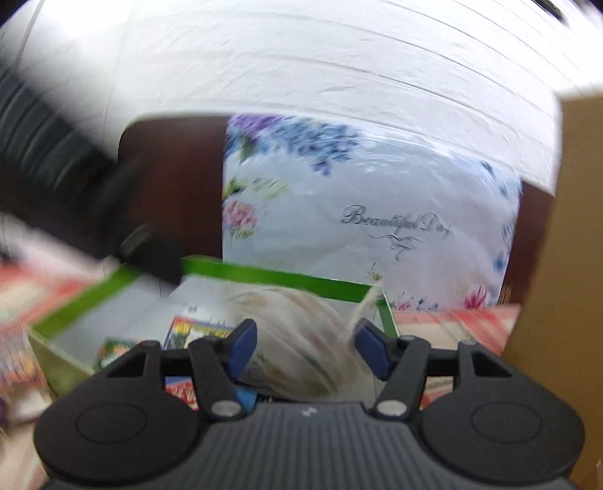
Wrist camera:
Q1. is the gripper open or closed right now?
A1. It's open, with a clear gap between the two fingertips.

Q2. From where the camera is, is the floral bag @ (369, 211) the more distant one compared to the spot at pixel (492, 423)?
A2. yes

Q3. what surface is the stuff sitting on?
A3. It's on a surface covered with a red and cream checked cloth, with a white wall behind.

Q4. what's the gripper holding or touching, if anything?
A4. There's a pale, motion-blurred bag-like item between the fingertips, but I can't tell for sure whether it's gripped.

